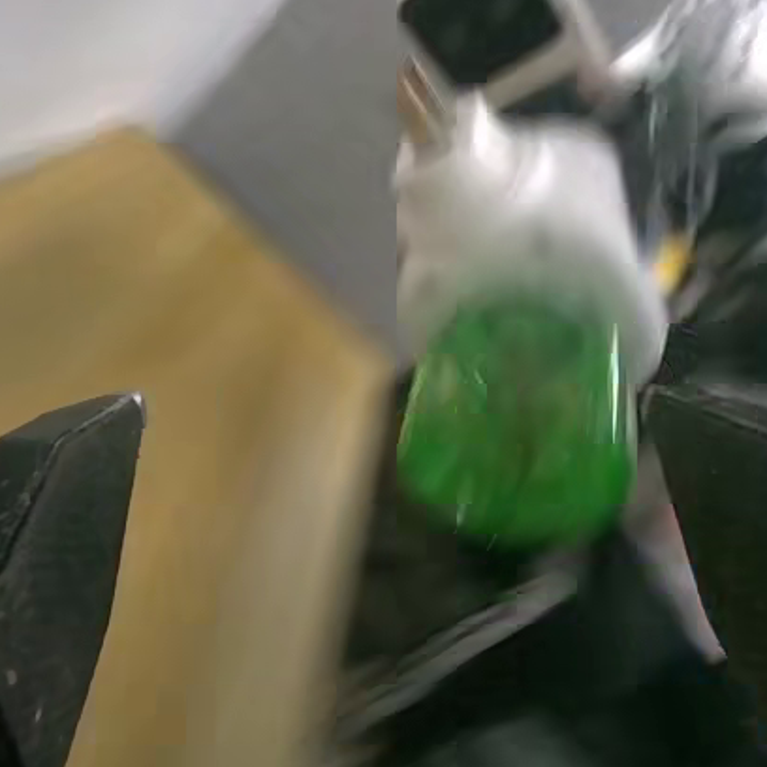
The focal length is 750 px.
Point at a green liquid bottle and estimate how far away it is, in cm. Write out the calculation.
Pixel: (517, 420)
Opposite edges: (494, 543), (553, 306)
Apparent size = √((553 - 494)² + (543 - 306)²) = 244 px
Actual size ≈ 4.1 cm
Distance = focal length × actual size / apparent size = 750 × 4.1 / 244 = 12.6 cm
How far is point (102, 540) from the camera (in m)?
0.08
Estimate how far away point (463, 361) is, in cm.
12.7
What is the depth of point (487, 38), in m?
0.21
